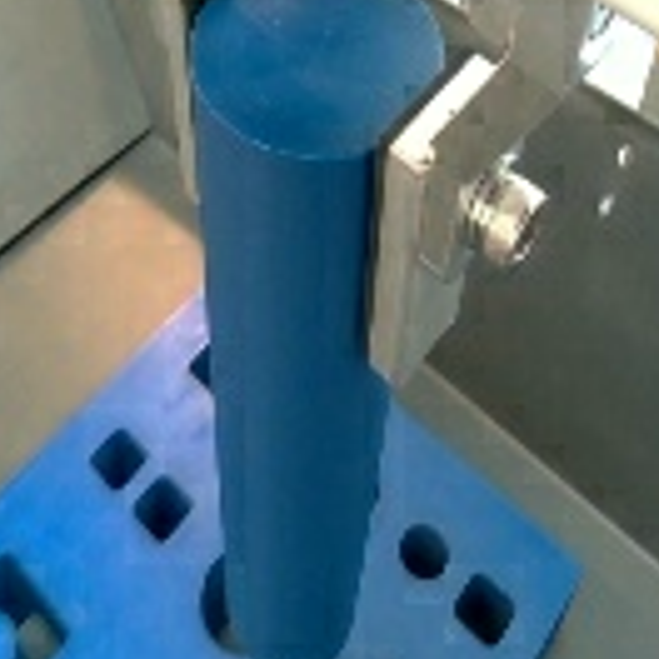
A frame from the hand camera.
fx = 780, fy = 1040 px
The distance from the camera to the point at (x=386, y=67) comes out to one hundred twenty-one millimetres.
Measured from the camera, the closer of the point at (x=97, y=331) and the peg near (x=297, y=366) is the peg near (x=297, y=366).
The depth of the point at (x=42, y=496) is three hundred sixty-one millimetres.
